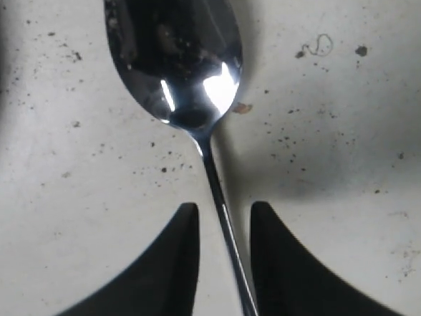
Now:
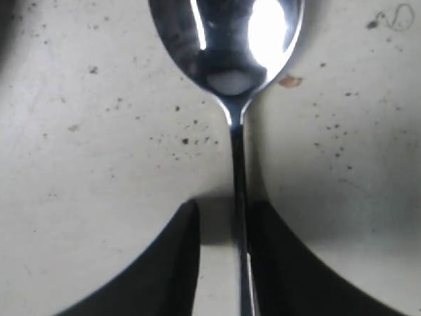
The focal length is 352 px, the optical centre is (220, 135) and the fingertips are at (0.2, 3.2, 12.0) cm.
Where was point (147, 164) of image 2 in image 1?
[134, 194]
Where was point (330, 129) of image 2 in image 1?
[281, 141]
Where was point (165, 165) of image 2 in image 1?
[150, 193]
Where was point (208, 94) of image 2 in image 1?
[177, 129]
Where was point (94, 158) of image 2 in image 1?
[88, 196]
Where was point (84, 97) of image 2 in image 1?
[71, 148]
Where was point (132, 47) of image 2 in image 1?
[106, 101]
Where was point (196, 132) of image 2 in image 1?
[172, 161]
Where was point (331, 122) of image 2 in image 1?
[281, 136]
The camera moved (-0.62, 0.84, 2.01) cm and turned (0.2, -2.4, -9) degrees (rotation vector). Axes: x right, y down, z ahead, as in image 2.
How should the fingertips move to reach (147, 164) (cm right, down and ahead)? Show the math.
In image 1: (134, 194)
Lens distortion: small
With the camera's turn undone = (134, 194) rotated by (-0.2, 2.4, 9) degrees = (141, 182)
Parallax in y = 182 - 164 = 18 px
Pixels from centre = 182 - 135 = 47 px
Depth = (focal length * move down - pixels from centre * move ahead) / parallax = (352 * 0.84 - 47 * 2.01) / 18 = (295.68 - 94.47) / 18 = 201.21 / 18 = 11.2 cm
Right of the camera = (x - centre x) * depth / focal length = (147 - 220) * 11.2 / 352 = -2.3 cm
Down from the camera = (y - centre y) * depth / focal length = (164 - 135) * 11.2 / 352 = 0.9 cm
From the fingertips = (right, down, depth) - fingertips = (-2.3, 0.9, 11.2) - (0.2, 3.2, 12.0) = (-2.5, -2.3, -0.8) cm
Would the fingertips close on that exact spot? no
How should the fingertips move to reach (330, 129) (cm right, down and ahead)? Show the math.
In image 1: (281, 141)
Lens distortion: small
With the camera's turn undone = (281, 141) rotated by (-0.2, 2.4, 9) degrees = (294, 153)
Parallax in x = 294 - 330 = -36 px
Pixels from centre = 294 - 220 = 74 px
Depth = (focal length * move right - pixels from centre * move ahead) / parallax = (352 * (-0.62) - 74 * 2.01) / (-36) = (-218.24 - 148.74) / (-36) = -366.98 / (-36) = 10.2 cm
Right of the camera = (x - centre x) * depth / focal length = (330 - 220) * 10.2 / 352 = 3.2 cm
Down from the camera = (y - centre y) * depth / focal length = (129 - 135) * 10.2 / 352 = -0.2 cm
From the fingertips = (right, down, depth) - fingertips = (3.2, -0.2, 10.2) - (0.2, 3.2, 12.0) = (3.0, -3.4, -1.8) cm
Would the fingertips close on that exact spot? no
